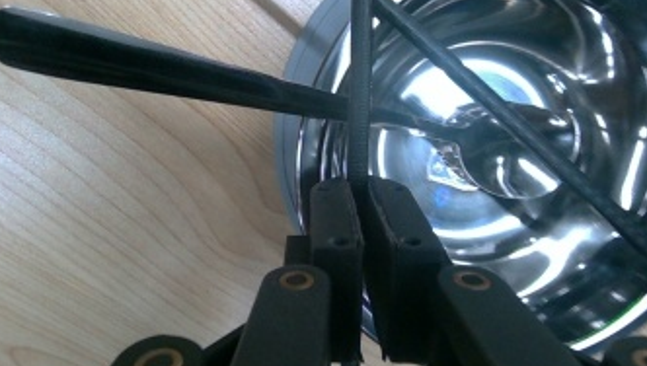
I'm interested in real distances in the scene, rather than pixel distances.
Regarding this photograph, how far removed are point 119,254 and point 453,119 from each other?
140mm

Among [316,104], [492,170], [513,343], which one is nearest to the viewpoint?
[513,343]

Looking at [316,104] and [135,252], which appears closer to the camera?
[316,104]

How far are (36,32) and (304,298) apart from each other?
0.198 ft

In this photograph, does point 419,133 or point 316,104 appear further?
point 419,133

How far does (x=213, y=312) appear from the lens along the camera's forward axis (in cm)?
18.0

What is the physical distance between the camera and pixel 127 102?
0.518 feet

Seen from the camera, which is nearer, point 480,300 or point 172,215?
point 480,300

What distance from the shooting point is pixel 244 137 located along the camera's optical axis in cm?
16.4

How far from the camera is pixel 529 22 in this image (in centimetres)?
12.8

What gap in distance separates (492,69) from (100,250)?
0.165 metres

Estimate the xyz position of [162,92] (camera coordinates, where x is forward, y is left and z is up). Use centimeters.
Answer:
(8.7, 3.3, 1.9)

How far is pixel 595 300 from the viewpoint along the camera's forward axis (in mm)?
132

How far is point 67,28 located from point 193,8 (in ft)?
0.295

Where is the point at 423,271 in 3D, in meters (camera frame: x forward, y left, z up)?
(0.073, -0.017, -0.015)

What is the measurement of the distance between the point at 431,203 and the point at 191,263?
10.1 cm

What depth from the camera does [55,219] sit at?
166 mm

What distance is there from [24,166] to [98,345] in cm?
8.1

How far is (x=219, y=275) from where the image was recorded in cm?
17.6

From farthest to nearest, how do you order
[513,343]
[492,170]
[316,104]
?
[492,170] → [316,104] → [513,343]

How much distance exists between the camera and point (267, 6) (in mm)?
154

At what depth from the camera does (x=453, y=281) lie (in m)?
0.069

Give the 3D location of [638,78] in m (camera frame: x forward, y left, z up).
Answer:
(0.122, -0.090, 0.030)
